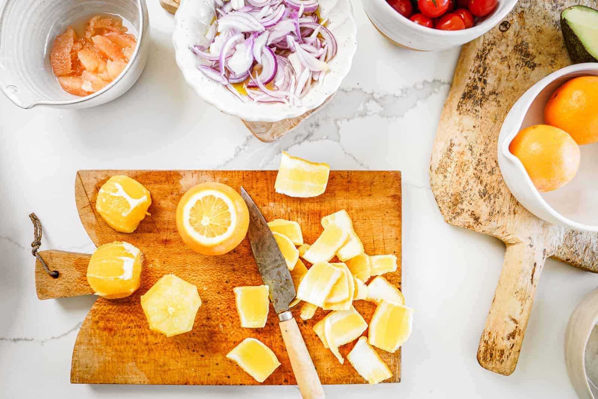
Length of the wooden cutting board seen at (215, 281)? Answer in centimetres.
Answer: Around 43cm
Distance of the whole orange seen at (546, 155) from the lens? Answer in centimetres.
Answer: Around 60cm
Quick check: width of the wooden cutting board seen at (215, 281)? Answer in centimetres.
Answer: Around 26cm
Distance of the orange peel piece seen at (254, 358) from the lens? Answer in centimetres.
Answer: Around 65cm
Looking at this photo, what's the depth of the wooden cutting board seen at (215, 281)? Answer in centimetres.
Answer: Around 66cm
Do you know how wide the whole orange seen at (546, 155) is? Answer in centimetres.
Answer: Around 7cm
